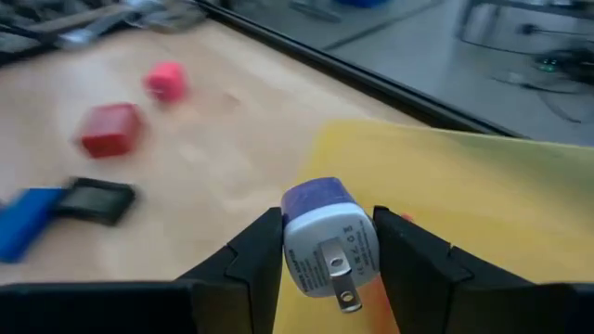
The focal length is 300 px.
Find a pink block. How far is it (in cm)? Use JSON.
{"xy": [166, 81], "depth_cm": 35.0}
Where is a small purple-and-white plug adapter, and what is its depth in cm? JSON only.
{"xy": [323, 236], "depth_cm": 9.2}
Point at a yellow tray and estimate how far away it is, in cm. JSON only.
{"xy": [465, 186], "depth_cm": 20.8}
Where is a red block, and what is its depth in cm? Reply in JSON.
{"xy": [110, 129], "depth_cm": 29.1}
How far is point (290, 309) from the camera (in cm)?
18.3
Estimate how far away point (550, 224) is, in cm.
20.3
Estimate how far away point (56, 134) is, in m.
0.340
